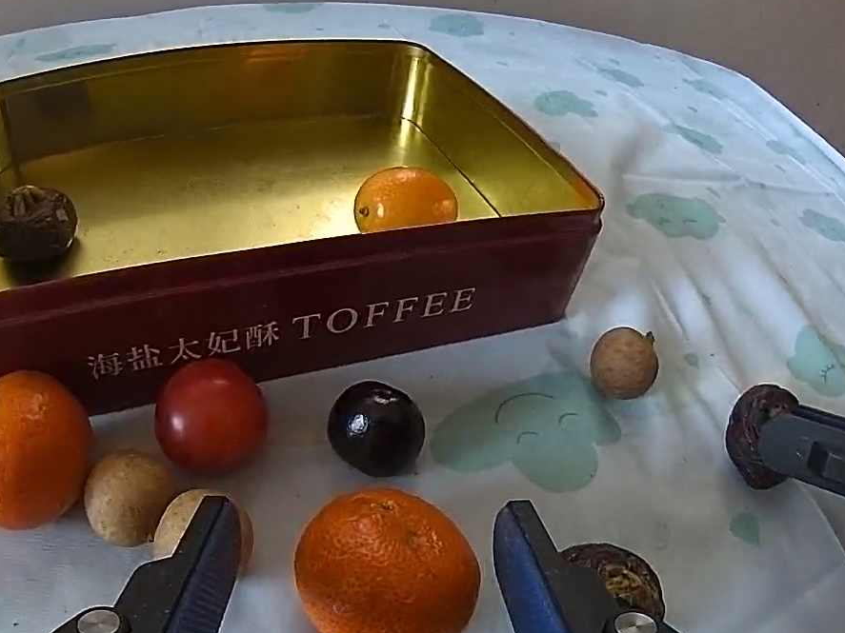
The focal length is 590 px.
1. Does the dark round fruit at x=374, y=429 come in narrower than 4 cm?
yep
2. Which side of the image should the small orange at x=26, y=438 move toward to become horizontally centred?
right
3. quick one: does the dark round fruit at x=374, y=429 move right or left to get to the small orange at x=26, y=438?
left
